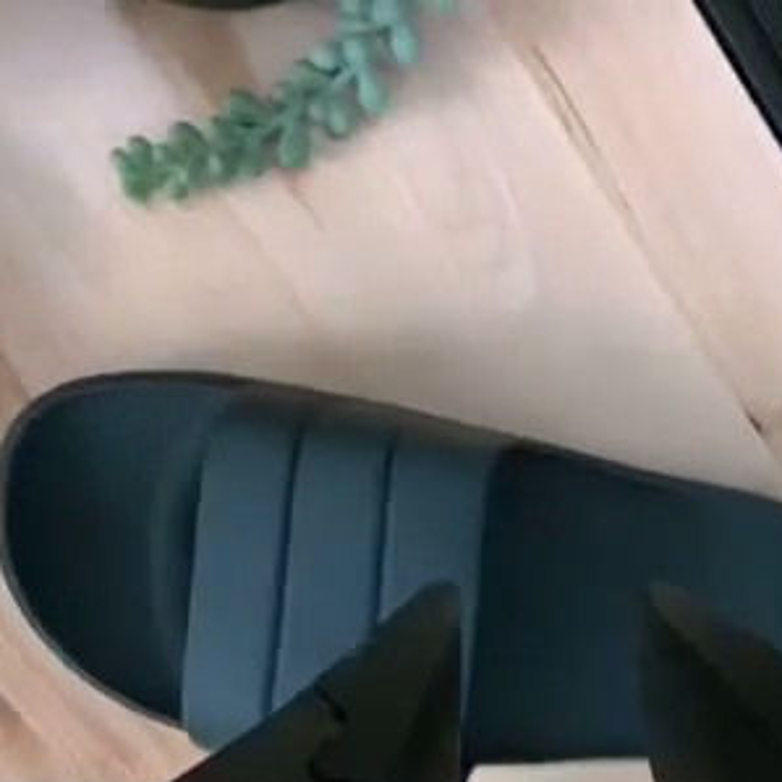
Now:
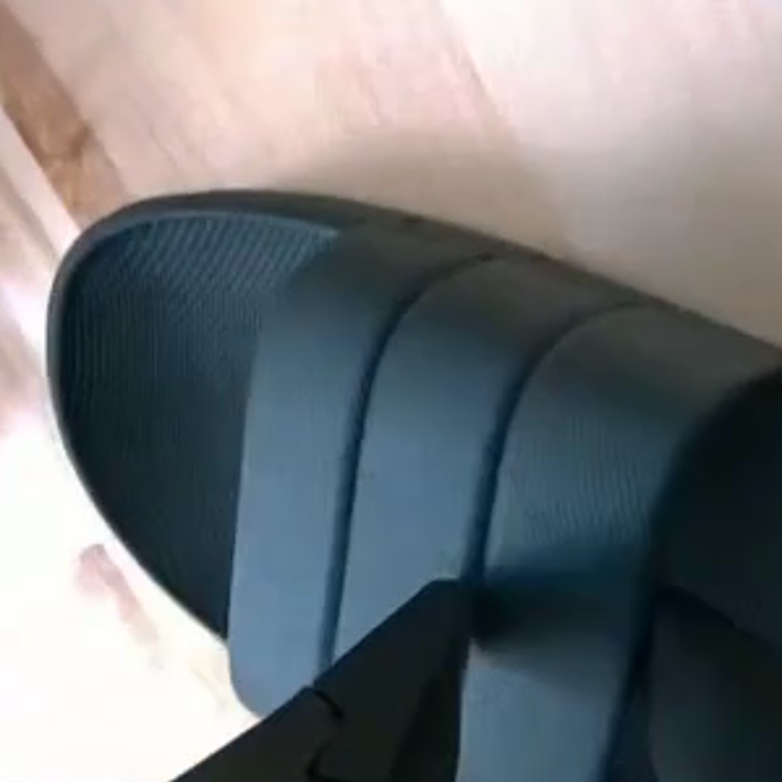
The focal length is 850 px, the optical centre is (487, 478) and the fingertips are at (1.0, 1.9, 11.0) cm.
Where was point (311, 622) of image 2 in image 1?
[254, 676]
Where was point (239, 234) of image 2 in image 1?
[152, 399]
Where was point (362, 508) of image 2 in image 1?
[292, 583]
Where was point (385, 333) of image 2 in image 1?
[296, 450]
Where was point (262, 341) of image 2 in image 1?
[197, 471]
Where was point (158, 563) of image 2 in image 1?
[87, 659]
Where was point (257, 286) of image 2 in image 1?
[166, 436]
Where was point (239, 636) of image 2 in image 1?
[195, 693]
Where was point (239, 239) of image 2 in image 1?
[152, 403]
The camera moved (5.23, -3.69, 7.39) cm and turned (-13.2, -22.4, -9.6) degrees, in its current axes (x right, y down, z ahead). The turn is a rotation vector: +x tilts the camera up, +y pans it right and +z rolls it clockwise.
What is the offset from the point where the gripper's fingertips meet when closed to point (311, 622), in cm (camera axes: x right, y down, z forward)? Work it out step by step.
In image 1: (254, 676)
Lens distortion: small
Corrected for the turn = (254, 676) rotated by (13.2, 22.4, 9.6) degrees = (582, 460)
Parallax in x = 582 − 311 = 271 px
Pixels from centre = 582 − 487 = 95 px
Depth = (focal length × move right − pixels from centre × move ahead) ÷ parallax = (850 × 5.23 − 95 × 7.39) ÷ 271 = (4445.5 − 702.05) ÷ 271 = 3743.45 ÷ 271 = 13.8 cm
Right of the camera = (x − centre x) × depth ÷ focal length = (311 − 487) × 13.8 ÷ 850 = -2.9 cm
Down from the camera = (y − centre y) × depth ÷ focal length = (622 − 478) × 13.8 ÷ 850 = 2.3 cm
Offset = (right, down, depth) − fingertips = (-2.9, 2.3, 13.8) − (1.0, 1.9, 11.0) = (-3.9, 0.4, 2.8) cm
Is that point where the fingertips would close? no
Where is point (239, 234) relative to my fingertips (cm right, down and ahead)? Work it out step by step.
In image 1: (152, 399)
Lens distortion: small
Corrected for the turn = (152, 399) rotated by (13.2, 22.4, 9.6) degrees = (526, 177)
Parallax in x = 526 − 239 = 287 px
Pixels from centre = 526 − 487 = 39 px
Depth = (focal length × move right − pixels from centre × move ahead) ÷ parallax = (850 × 5.23 − 39 × 7.39) ÷ 287 = (4445.5 − 288.21) ÷ 287 = 4157.29 ÷ 287 = 14.5 cm
Right of the camera = (x − centre x) × depth ÷ focal length = (239 − 487) × 14.5 ÷ 850 = -4.2 cm
Down from the camera = (y − centre y) × depth ÷ focal length = (234 − 478) × 14.5 ÷ 850 = -4.2 cm
Offset = (right, down, depth) − fingertips = (-4.2, -4.2, 14.5) − (1.0, 1.9, 11.0) = (-5.2, -6.1, 3.5) cm
Is that point where the fingertips would close? no
